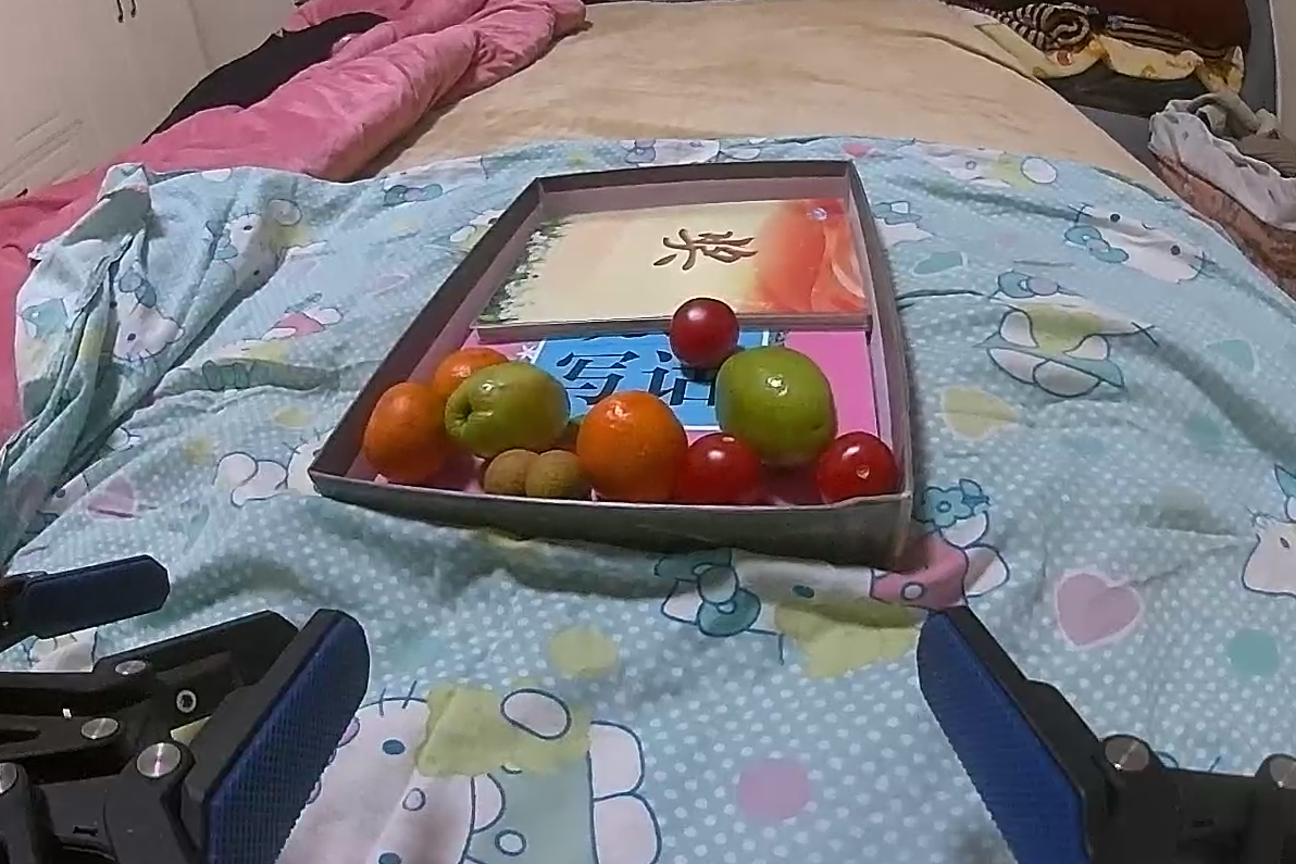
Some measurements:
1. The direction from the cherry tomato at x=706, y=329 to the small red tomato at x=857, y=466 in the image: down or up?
down
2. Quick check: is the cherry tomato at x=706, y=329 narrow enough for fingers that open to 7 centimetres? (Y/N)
Y
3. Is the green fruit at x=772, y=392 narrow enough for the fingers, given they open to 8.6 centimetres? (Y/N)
Y
